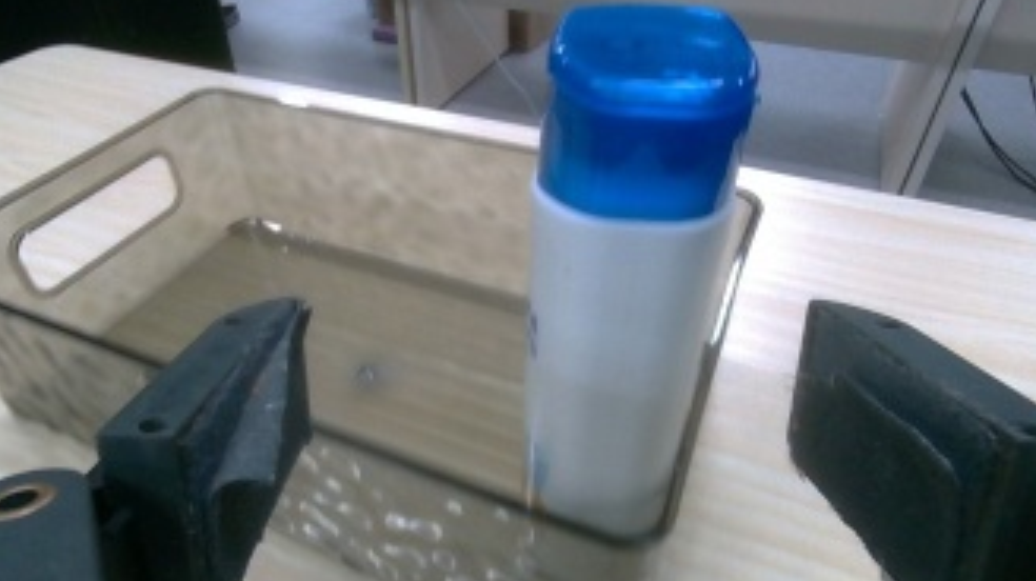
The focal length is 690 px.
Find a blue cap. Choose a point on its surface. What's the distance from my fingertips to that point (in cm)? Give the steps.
Where the fingertips would meet: at (539, 330), depth: about 11.2 cm
Blue cap: at (652, 64), depth: about 10.3 cm
Forward = object depth - fingertip depth = 10.3 - 11.2 = -0.9 cm
Right of the fingertips: about 1.6 cm
Down from the fingertips: about -4.0 cm
Distance = sqrt(forward^2 + right^2 + down^2) = sqrt((-0.9)^2 + 1.6^2 + (-4.0)^2) = 4.4 cm
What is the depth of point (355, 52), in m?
2.23
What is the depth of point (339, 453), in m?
0.17
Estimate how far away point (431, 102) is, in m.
1.79
